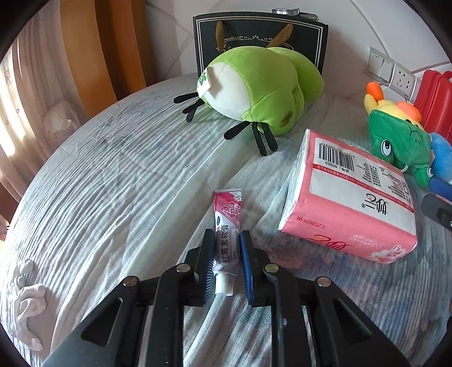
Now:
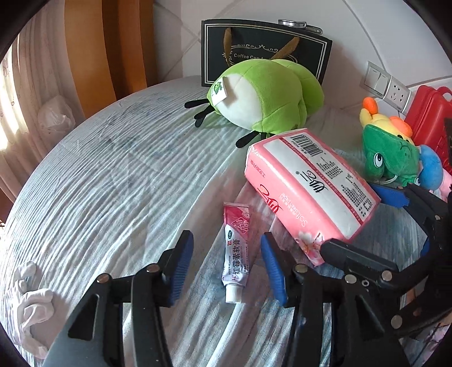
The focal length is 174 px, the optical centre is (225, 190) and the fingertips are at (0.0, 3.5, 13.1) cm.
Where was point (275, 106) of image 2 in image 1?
[264, 92]
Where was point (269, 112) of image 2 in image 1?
[257, 99]
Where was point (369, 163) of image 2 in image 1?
[377, 152]
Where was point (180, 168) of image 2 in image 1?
[167, 164]
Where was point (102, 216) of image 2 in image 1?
[91, 214]
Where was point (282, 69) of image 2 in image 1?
[272, 55]
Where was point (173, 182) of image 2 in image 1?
[158, 179]
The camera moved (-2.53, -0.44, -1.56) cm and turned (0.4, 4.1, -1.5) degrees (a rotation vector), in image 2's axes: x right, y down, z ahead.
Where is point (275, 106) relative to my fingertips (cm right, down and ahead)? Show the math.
In image 1: (264, 92)
Lens distortion: noticeable, but triangulation still works here
Without the rotation = (264, 92) rotated by (-0.4, -4.1, 1.5) degrees = (253, 96)
Parallax in x = 253 − 275 = -22 px
Pixels from centre = 253 − 225 = 28 px
Depth = (focal length × move right − pixels from centre × move ahead) / parallax = (174 × (-2.53) − 28 × (-1.56)) / (-22) = (-440.22 − (-43.68)) / (-22) = -396.54 / (-22) = 18.0 cm
Right of the camera ≈ 5.8 cm
Down from the camera ≈ -9.8 cm
From the fingertips = (right, down, depth) − fingertips = (5.8, -9.8, 18.0) − (0.0, 3.5, 13.1) = (5.8, -13.3, 4.9) cm
Between the fingers? no
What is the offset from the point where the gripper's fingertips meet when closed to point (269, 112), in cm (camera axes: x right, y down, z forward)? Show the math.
In image 1: (257, 99)
Lens distortion: noticeable, but triangulation still works here
Without the rotation = (257, 99) rotated by (-0.4, -4.1, 1.5) degrees = (246, 102)
Parallax in x = 246 − 269 = -23 px
Pixels from centre = 246 − 225 = 21 px
Depth = (focal length × move right − pixels from centre × move ahead) / parallax = (174 × (-2.53) − 21 × (-1.56)) / (-23) = (-440.22 − (-32.76)) / (-23) = -407.46 / (-23) = 17.7 cm
Right of the camera ≈ 4.9 cm
Down from the camera ≈ -8.8 cm
From the fingertips = (right, down, depth) − fingertips = (4.9, -8.8, 17.7) − (0.0, 3.5, 13.1) = (4.9, -12.3, 4.6) cm
Between the fingers? no
